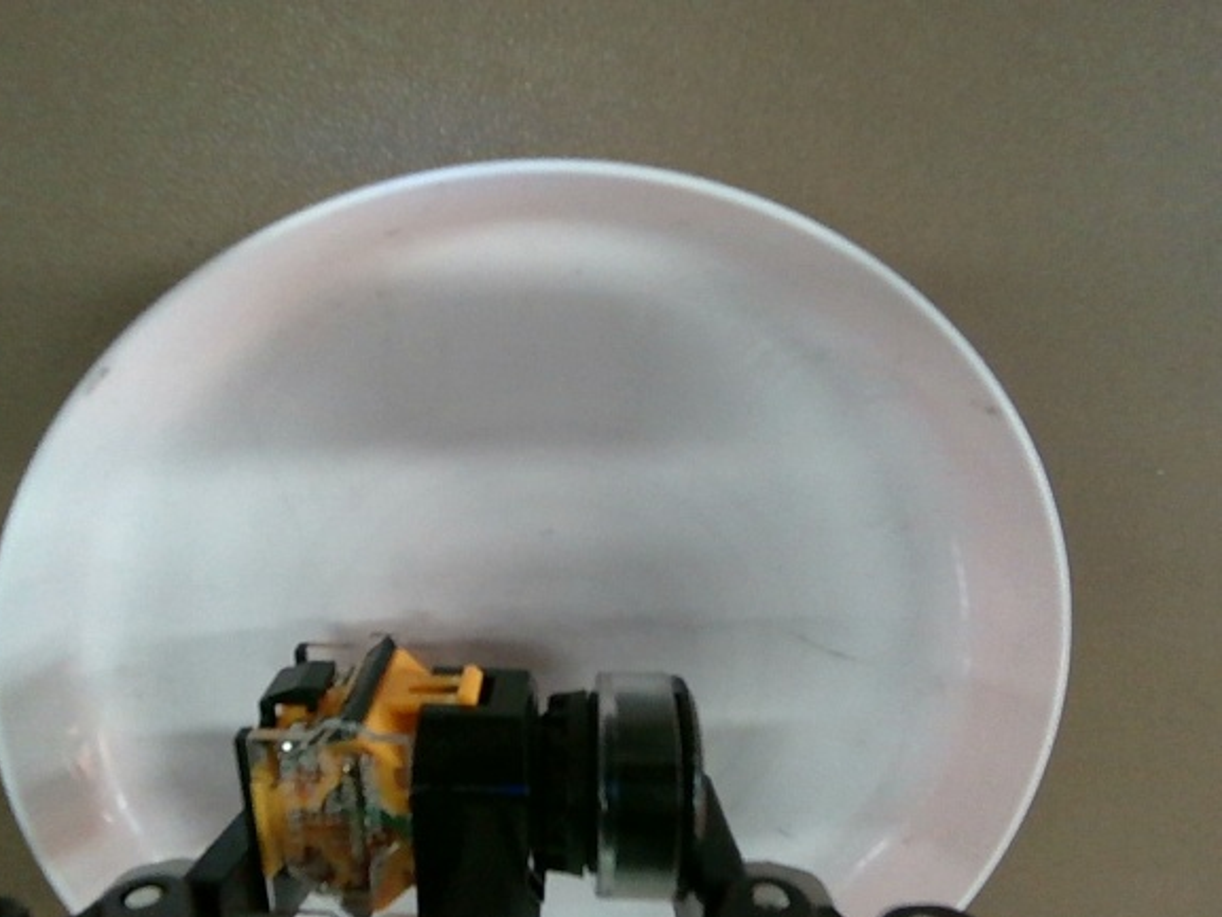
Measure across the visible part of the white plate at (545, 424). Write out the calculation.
True size ≈ 17.0 cm
Edges: (5, 528), (1063, 551)
Apparent size = sqrt((1063 - 5)^2 + (551 - 528)^2) = 1058 px
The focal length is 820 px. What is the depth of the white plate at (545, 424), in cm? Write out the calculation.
Distance from the camera = focal length * true size / apparent size = 820 * 17.0 / 1058 = 13.2 cm
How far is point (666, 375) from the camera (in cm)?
13.8
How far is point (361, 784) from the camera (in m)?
0.109
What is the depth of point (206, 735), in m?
0.146
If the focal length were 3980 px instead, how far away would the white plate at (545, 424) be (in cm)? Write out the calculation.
Distance from the camera = focal length * true size / apparent size = 3980 * 17.0 / 1058 = 64.0 cm
